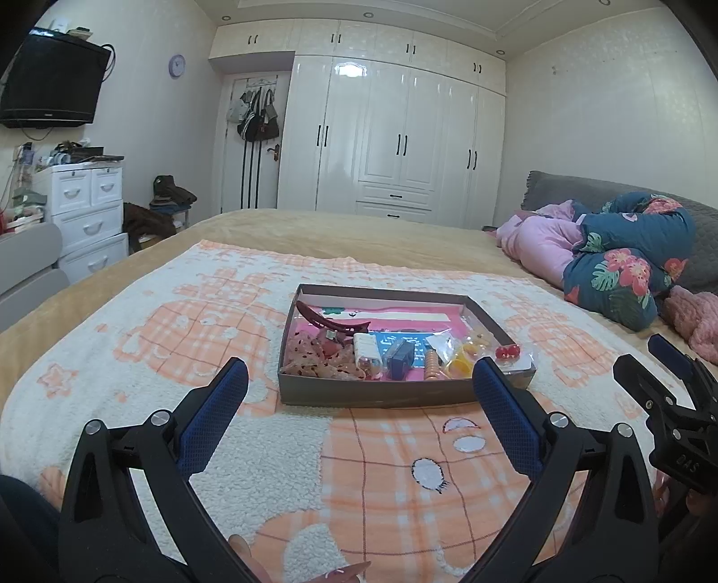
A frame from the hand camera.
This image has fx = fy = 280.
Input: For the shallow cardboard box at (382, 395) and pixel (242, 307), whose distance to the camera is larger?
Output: Pixel (242, 307).
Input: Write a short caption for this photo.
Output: Tray of small items on a bed
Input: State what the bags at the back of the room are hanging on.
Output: The bags are hanging on the white door.
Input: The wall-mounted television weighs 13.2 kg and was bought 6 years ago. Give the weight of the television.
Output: 13.2 kg
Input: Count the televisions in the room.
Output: One
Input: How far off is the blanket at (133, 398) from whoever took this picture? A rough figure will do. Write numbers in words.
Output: Nineteen centimetres.
